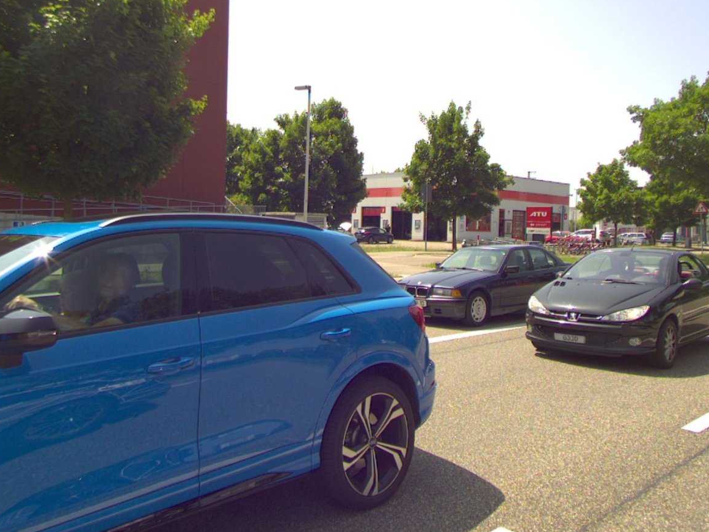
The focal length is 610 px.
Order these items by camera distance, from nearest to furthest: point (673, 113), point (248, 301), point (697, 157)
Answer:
point (248, 301) → point (673, 113) → point (697, 157)

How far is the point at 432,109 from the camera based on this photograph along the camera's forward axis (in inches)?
1432

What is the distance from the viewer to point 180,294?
4326 mm

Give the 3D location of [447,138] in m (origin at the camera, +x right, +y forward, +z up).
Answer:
(5.17, 34.46, 6.93)

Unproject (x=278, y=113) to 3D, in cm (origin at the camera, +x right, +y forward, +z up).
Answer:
(-502, 3887, 957)

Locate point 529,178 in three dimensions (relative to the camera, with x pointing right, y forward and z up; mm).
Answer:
(19272, 69086, 9411)

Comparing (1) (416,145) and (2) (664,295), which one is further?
(1) (416,145)

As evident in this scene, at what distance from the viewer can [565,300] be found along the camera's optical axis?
786cm

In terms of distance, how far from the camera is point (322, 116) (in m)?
38.7

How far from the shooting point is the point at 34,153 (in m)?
13.3

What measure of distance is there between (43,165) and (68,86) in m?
1.52

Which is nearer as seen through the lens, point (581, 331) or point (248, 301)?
point (248, 301)

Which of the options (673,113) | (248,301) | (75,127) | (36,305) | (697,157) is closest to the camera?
(36,305)

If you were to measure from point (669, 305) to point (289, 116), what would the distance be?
33.8 metres

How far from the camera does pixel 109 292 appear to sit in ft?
9.31

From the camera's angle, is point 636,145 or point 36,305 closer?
point 36,305

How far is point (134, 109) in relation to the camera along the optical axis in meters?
11.9

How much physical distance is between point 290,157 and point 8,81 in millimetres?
26563

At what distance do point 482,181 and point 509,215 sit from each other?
1314 inches

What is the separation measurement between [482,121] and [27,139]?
27.8 metres

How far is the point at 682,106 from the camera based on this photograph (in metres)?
34.1

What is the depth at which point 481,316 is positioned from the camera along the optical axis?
10.6 meters

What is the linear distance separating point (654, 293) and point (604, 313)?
71cm
